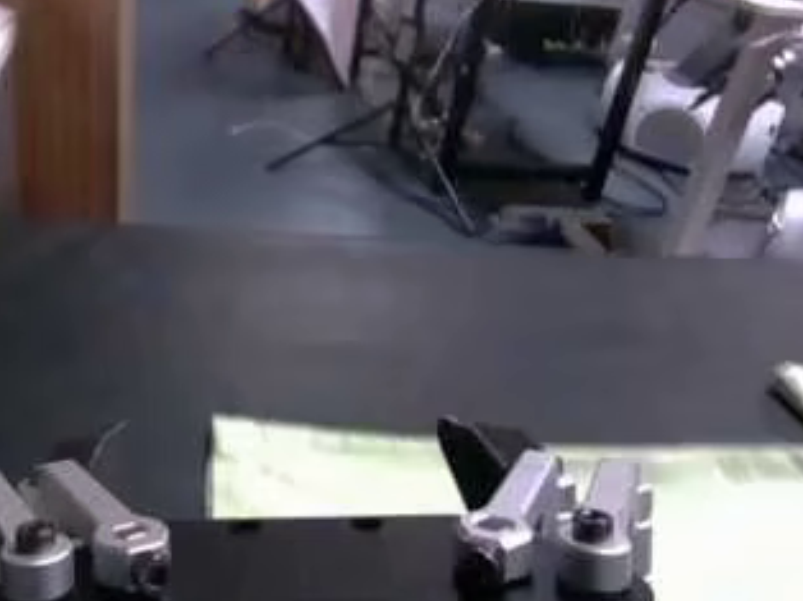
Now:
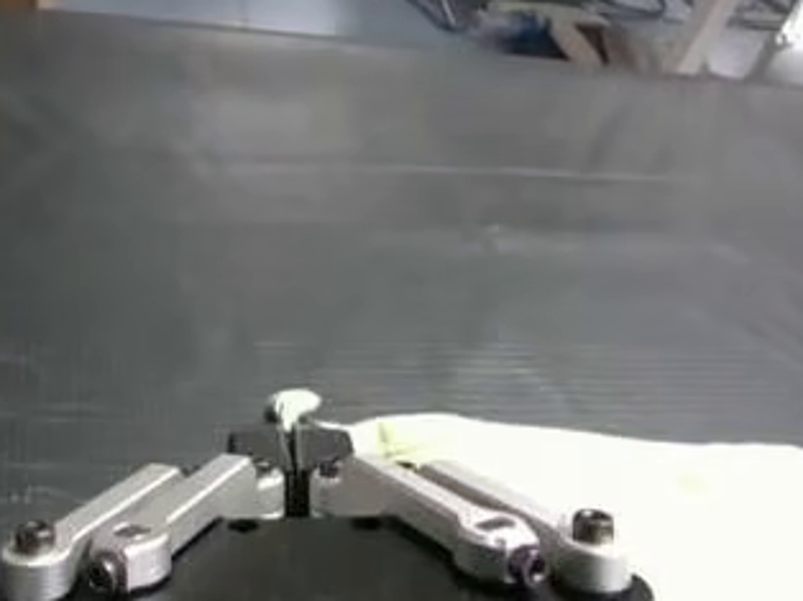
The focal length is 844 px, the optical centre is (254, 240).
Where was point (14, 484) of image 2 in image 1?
[144, 466]
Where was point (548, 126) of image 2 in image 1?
[464, 286]
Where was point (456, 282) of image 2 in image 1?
[394, 374]
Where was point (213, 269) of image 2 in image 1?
[248, 368]
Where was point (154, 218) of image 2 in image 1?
[214, 342]
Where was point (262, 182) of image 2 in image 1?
[277, 322]
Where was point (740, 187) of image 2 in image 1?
[592, 320]
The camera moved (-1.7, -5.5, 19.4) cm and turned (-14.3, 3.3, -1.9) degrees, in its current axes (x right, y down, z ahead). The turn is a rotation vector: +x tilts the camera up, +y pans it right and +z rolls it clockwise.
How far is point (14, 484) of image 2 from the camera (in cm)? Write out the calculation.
Same point in image 1: (144, 466)
Lens distortion: small
With the camera's turn undone = (144, 466) rotated by (14.3, -3.3, 1.9) degrees = (95, 247)
Disparity in y = 247 - 484 = -237 px
Pixels from centre = 247 - 240 = 7 px
Depth = (focal length * move down - pixels from centre * move ahead) / disparity = (844 * (-5.5) - 7 * 19.4) / (-237) = (-4642 - 135.8) / (-237) = -4777.8 / (-237) = 20.2 cm
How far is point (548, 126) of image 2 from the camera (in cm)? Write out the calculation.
Same point in image 1: (464, 286)
Lens distortion: small
With the camera's turn undone = (464, 286) rotated by (14.3, -3.3, 1.9) degrees = (418, 80)
Disparity in x = 418 - 548 = -130 px
Pixels from centre = 418 - 254 = 164 px
Depth = (focal length * move right - pixels from centre * move ahead) / disparity = (844 * (-1.7) - 164 * 19.4) / (-130) = (-1434.8 - 3181.6) / (-130) = -4616.4 / (-130) = 35.5 cm
